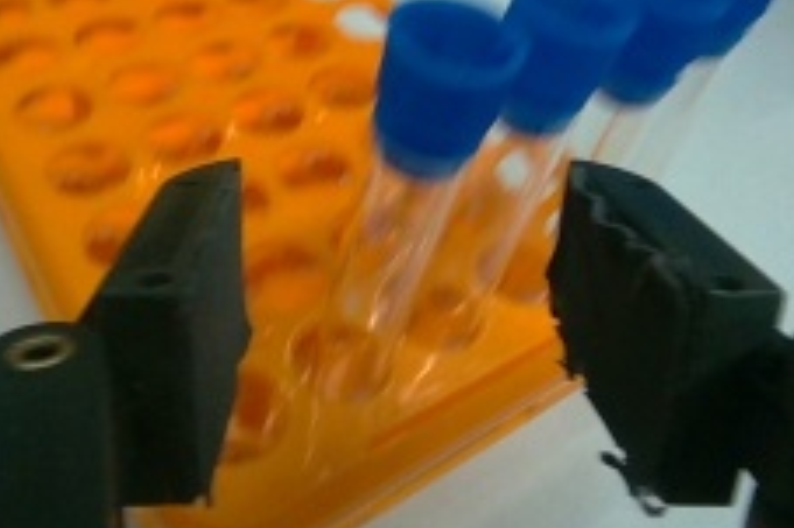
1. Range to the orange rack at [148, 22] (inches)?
8.2 in.
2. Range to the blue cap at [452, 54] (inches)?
3.6 in.
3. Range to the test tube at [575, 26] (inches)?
3.8 in.
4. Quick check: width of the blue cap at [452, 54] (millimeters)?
14 mm.
